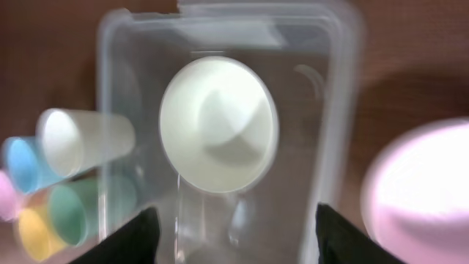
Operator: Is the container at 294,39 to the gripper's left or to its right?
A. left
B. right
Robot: B. right
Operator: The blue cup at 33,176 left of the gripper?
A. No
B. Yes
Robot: B. Yes
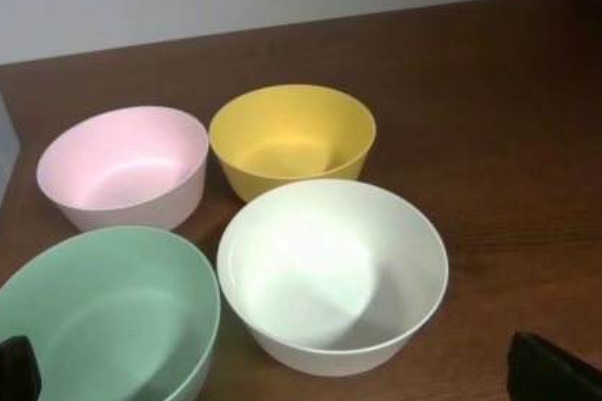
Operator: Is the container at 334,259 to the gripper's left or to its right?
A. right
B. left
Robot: A. right
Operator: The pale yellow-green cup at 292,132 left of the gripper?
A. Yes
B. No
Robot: B. No
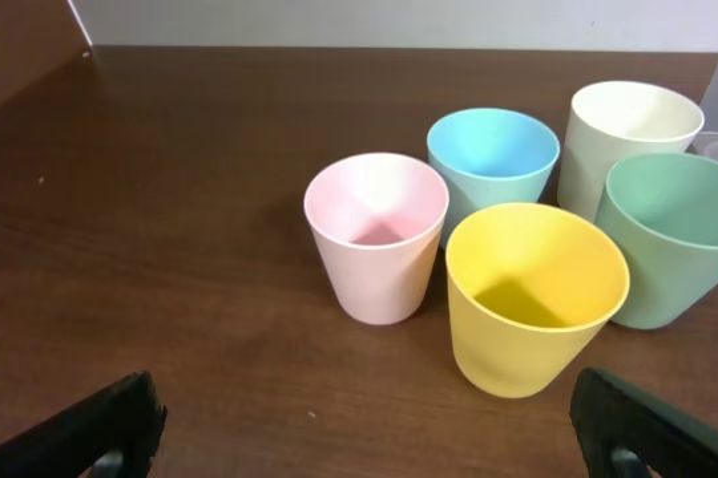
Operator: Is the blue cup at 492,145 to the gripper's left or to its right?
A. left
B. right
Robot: B. right
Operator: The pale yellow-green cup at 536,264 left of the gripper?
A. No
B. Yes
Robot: A. No
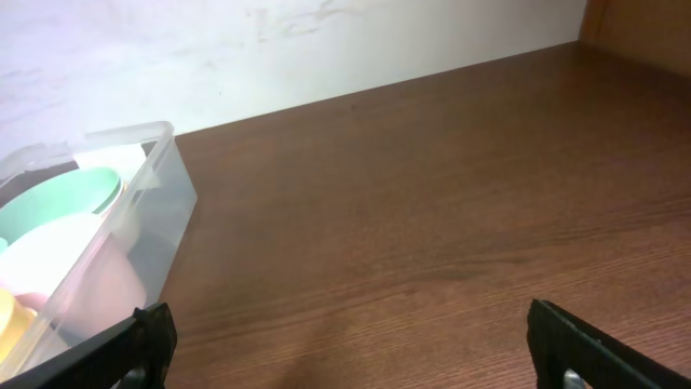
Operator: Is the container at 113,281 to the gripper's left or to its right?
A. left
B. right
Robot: A. left
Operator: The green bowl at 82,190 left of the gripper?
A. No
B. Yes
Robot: B. Yes
